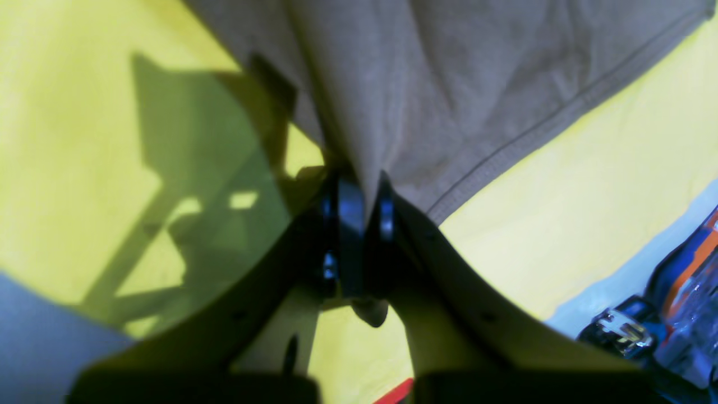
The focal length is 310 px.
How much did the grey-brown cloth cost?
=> The photo doesn't show what the cloth cost, so I can't tell.
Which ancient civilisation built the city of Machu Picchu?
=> Machu Picchu was built by the Inca civilisation.
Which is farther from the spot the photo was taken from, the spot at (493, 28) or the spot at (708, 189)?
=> spot at (708, 189)
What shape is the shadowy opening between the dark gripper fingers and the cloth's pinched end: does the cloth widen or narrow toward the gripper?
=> It narrows toward the gripper
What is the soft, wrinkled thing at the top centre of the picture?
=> A piece of grey-brown fabric
